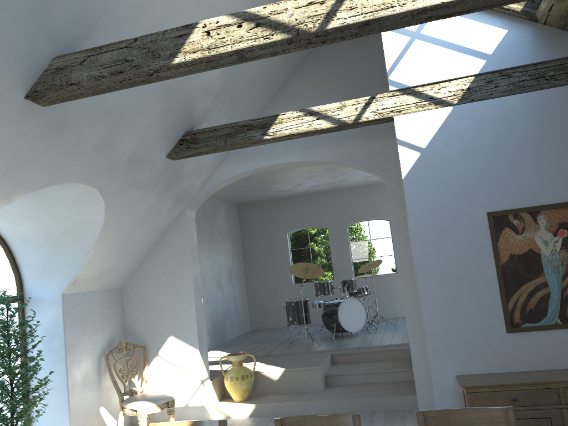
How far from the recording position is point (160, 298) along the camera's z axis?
638 centimetres

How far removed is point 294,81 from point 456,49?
2.23 m

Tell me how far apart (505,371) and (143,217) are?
13.2 ft

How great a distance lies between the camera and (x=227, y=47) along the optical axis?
9.55ft

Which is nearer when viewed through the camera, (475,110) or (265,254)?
(475,110)

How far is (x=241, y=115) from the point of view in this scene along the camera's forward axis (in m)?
5.84

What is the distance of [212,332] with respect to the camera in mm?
9207

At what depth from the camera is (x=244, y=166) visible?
6263 mm

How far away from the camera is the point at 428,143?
450 cm

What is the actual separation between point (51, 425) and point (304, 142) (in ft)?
14.0

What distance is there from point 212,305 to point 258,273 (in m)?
2.23

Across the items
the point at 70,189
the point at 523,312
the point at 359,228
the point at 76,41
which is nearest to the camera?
the point at 76,41

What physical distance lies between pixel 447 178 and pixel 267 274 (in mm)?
7403

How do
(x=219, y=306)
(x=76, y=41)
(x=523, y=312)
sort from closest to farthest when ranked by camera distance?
(x=76, y=41) → (x=523, y=312) → (x=219, y=306)

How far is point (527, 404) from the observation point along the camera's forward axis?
3826 millimetres

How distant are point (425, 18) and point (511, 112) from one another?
6.55ft

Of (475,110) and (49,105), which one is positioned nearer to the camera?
(49,105)

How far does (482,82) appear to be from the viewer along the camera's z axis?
4446 mm

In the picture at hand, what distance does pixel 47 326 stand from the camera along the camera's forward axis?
540 cm

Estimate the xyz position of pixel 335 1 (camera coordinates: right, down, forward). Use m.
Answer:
(0.29, -1.19, 2.77)

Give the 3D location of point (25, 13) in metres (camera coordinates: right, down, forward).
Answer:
(-1.49, -1.15, 2.84)

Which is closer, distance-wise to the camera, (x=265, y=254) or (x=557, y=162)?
(x=557, y=162)

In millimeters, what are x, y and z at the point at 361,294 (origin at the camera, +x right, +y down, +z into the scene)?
(1456, 1529, 9191)
